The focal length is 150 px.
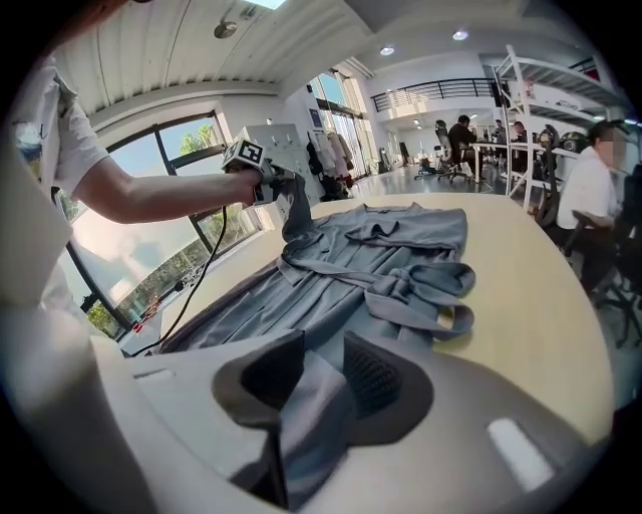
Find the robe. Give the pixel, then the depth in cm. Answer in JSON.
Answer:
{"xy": [371, 256], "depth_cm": 30.0}

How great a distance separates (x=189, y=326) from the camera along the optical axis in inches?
10.03

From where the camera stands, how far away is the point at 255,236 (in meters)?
2.31

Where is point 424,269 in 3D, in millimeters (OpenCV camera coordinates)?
(150, 18, 199)

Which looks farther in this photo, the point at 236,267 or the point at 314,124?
the point at 314,124

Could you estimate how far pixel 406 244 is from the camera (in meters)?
0.27

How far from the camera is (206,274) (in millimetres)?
1700

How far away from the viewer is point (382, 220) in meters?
0.42

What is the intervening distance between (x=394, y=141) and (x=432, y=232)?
7.54 m

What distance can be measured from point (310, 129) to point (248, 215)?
229.4cm

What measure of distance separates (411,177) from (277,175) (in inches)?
172.95

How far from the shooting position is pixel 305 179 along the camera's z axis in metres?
2.29

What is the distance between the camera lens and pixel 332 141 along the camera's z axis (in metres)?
2.73

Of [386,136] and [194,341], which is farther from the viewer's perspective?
[386,136]

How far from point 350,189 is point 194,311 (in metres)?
4.12

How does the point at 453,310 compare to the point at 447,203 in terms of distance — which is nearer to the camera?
the point at 453,310

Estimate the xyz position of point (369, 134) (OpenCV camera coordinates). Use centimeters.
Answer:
(182.5, -483.8, 484.0)

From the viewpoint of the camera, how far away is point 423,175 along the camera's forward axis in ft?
10.82
